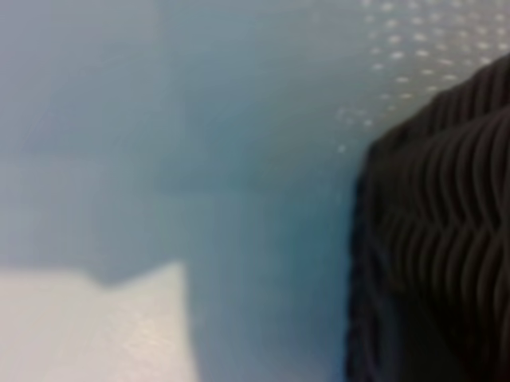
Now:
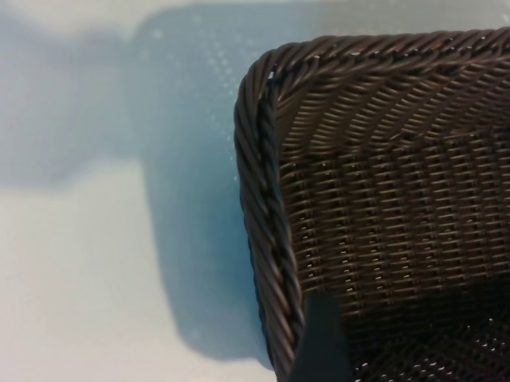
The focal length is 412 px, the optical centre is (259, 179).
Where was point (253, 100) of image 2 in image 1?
moved
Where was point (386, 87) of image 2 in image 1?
moved
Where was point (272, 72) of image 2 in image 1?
moved
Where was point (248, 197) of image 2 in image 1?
moved
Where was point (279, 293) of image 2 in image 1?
moved
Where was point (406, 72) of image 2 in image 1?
moved
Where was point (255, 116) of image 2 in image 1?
moved
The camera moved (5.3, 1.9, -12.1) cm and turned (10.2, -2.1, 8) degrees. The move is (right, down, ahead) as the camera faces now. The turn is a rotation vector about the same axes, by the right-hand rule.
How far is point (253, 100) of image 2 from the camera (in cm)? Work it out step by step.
Same point in image 1: it moved, so can't triangulate
Estimated depth ≈ 9.2 cm
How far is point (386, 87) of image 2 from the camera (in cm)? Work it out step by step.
Same point in image 1: it moved, so can't triangulate
Estimated depth ≈ 10.9 cm
